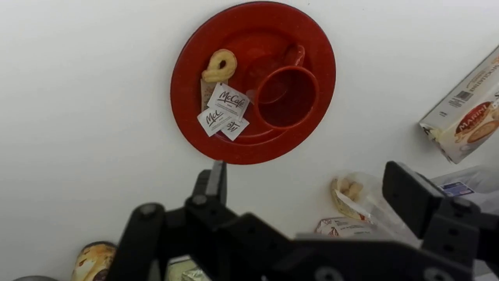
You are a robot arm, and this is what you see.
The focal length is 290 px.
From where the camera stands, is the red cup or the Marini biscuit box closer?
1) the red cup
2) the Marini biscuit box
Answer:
1) the red cup
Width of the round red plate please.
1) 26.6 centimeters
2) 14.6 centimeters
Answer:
1) 26.6 centimeters
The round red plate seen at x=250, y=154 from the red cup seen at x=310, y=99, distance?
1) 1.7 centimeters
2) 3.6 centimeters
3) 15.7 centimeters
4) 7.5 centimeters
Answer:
3) 15.7 centimeters
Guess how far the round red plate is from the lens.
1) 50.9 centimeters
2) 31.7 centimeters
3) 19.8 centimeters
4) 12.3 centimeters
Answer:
1) 50.9 centimeters
